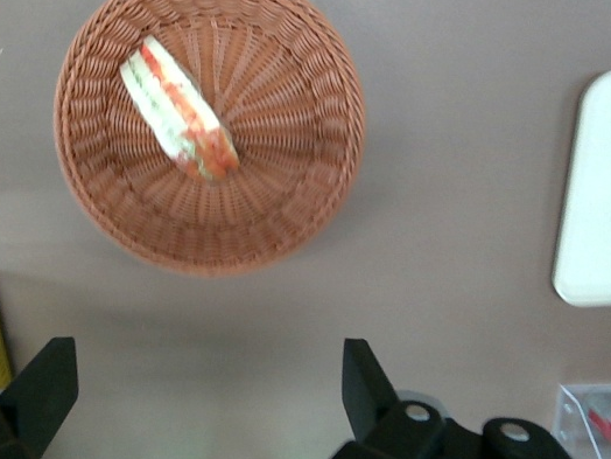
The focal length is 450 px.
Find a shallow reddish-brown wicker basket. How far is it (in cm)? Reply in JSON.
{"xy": [273, 70], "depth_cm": 45.1}
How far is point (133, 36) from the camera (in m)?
0.433
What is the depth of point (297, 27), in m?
0.413
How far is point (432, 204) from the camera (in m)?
0.503
